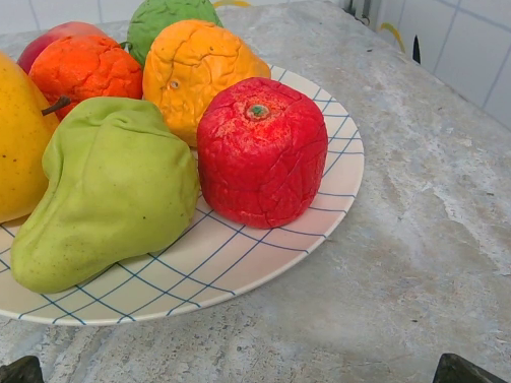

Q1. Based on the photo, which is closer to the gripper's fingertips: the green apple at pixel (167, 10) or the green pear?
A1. the green pear

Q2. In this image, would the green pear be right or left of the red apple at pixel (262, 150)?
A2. left

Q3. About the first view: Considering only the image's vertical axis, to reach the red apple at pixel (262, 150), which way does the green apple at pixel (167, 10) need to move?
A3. down

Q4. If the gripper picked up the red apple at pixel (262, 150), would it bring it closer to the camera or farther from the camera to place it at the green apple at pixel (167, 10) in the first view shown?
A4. farther

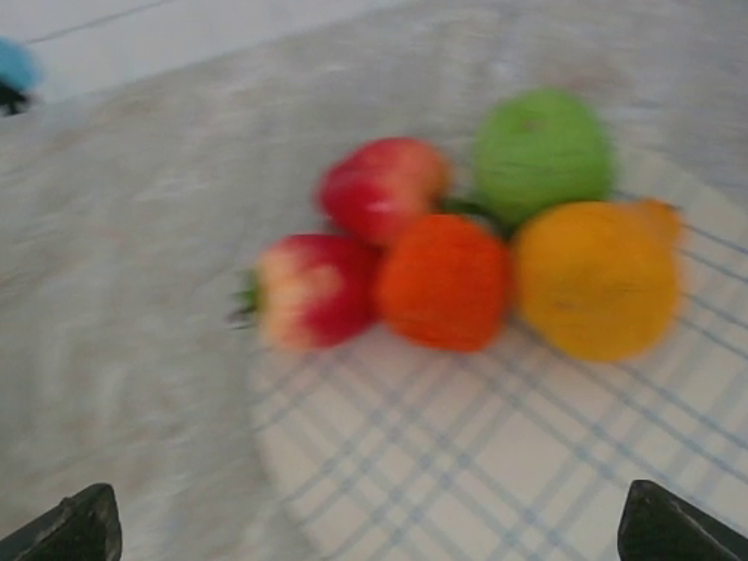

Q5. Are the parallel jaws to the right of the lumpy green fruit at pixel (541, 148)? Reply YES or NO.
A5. NO

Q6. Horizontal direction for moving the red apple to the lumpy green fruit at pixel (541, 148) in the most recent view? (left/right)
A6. right

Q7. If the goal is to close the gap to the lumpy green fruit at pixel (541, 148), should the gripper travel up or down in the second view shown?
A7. up

